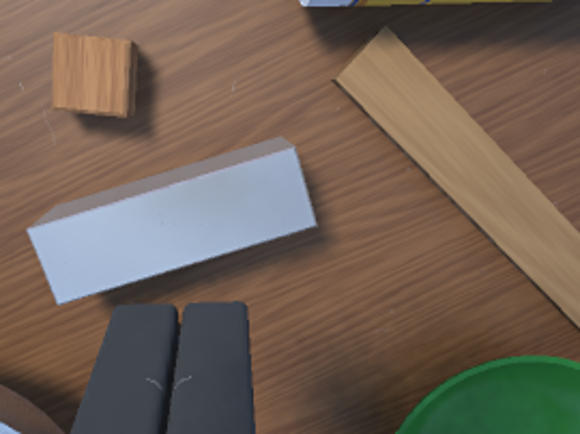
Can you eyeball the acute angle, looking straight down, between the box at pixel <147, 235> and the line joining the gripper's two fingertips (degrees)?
15

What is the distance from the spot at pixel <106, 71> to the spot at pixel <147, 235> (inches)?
2.4

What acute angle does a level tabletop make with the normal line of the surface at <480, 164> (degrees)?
90

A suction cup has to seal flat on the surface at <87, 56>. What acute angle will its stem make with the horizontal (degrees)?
90

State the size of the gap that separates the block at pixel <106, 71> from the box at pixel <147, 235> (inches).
1.1

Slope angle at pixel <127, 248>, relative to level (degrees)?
0

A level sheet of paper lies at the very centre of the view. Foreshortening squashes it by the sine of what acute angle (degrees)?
75

